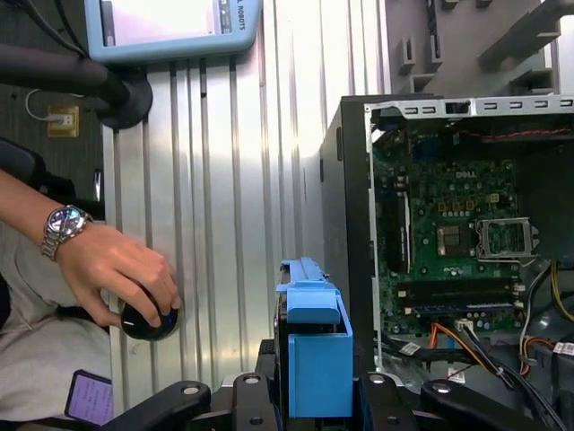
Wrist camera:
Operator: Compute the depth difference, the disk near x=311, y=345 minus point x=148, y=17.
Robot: Approximately -33.7 cm
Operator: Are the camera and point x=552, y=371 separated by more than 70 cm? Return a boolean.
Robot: False
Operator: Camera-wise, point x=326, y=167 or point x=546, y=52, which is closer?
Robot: Point x=326, y=167
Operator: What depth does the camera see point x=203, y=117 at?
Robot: Approximately 48.1 cm
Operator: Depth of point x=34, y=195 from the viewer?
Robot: Approximately 45.6 cm
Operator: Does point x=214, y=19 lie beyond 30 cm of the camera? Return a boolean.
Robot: True
